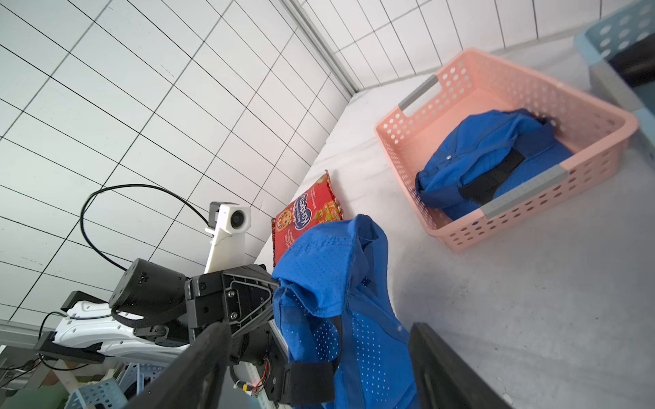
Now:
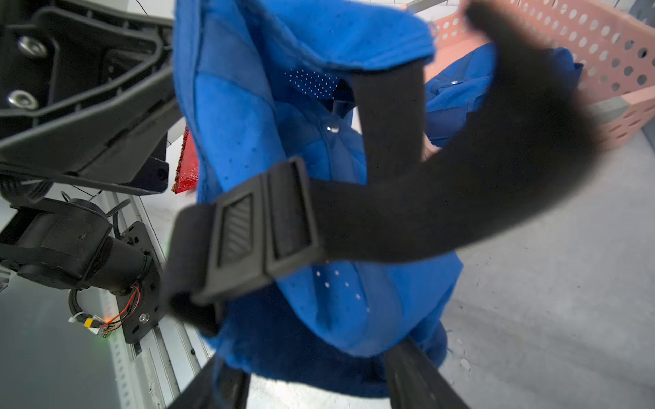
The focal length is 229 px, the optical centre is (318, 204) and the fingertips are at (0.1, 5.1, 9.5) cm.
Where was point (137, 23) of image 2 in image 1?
[260, 281]
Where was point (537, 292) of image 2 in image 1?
[559, 328]
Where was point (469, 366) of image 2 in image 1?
[512, 400]
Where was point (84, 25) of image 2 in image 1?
[244, 284]
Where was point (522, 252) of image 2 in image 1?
[541, 292]
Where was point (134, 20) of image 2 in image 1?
[259, 280]
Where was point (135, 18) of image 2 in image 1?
[259, 280]
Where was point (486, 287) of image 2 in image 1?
[515, 328]
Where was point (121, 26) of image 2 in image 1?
[255, 283]
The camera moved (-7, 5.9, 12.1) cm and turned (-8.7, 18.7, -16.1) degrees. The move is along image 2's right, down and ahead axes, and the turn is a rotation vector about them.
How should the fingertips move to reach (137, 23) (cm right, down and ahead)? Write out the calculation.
Same point in image 1: (260, 281)
Lens distortion: small, but non-square pixels can throw off triangulation
Depth by eye ≈ 7.7 cm
Right of the camera ≈ -6.1 cm
Down from the camera ≈ -5.7 cm
From the fingertips = (right, down, depth) - fingertips = (-6.1, -5.7, 7.7) - (0.1, 5.1, 9.5) = (-6.2, -10.8, -1.8) cm
Would the fingertips close on that exact spot? no
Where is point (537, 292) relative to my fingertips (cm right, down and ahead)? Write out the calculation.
Same point in image 1: (559, 328)
Lens distortion: small
Corrected for the turn = (559, 328) rotated by (8.7, -18.7, 16.1) degrees = (404, 303)
Disparity in x = 404 - 537 = -133 px
Pixels from centre = 404 - 318 = 86 px
Depth = (focal length × move right - pixels from centre × move ahead) / disparity = (229 × (-7) - 86 × 12.1) / (-133) = (-1603 - 1040.6) / (-133) = -2643.6 / (-133) = 19.9 cm
Right of the camera ≈ 19.1 cm
Down from the camera ≈ 7.1 cm
From the fingertips = (right, down, depth) - fingertips = (19.1, 7.1, 19.9) - (0.1, 5.1, 9.5) = (19.0, 2.0, 10.4) cm
Would the fingertips close on that exact spot? no
